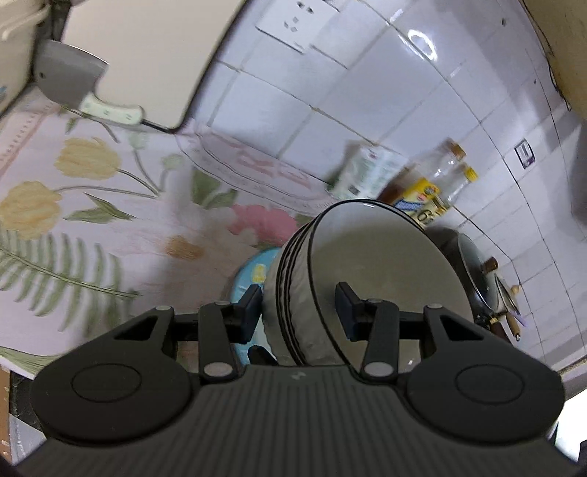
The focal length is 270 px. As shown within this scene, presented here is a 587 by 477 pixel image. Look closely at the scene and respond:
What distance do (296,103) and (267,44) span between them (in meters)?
0.120

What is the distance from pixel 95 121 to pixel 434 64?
0.563m

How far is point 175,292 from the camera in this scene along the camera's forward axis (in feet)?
0.903

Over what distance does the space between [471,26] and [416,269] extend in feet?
1.485

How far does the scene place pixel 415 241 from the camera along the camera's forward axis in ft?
0.598

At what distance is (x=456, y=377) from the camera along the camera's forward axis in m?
0.053

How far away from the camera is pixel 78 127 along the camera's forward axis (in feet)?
0.945

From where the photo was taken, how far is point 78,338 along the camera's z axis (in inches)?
7.25

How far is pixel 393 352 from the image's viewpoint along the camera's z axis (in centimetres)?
6.7

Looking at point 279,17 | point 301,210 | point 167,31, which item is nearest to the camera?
point 167,31

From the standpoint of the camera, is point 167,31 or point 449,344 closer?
point 449,344

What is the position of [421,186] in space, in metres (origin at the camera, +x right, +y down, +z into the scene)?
(0.263, -0.088, 0.530)

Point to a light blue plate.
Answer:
[253, 279]

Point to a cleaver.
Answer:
[73, 81]

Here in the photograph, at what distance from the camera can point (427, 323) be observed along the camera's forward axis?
3.26 inches

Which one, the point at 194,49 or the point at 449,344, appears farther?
the point at 194,49

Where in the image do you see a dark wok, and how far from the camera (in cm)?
(473,272), 59.5 cm

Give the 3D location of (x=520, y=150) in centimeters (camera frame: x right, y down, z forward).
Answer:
(58.5, -20.3, 51.4)

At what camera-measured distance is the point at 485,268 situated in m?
0.625

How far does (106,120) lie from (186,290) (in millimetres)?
291
